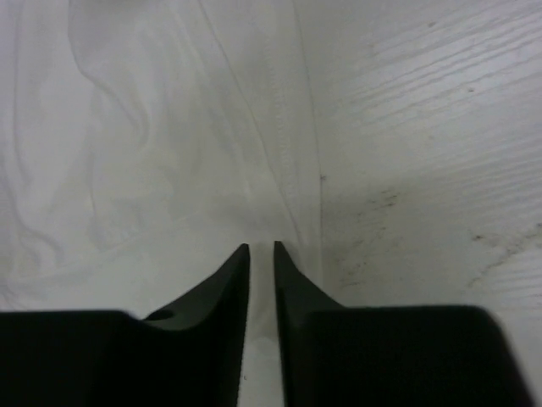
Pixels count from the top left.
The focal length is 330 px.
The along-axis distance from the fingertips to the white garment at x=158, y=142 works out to 64 millimetres.
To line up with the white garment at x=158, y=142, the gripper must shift left.
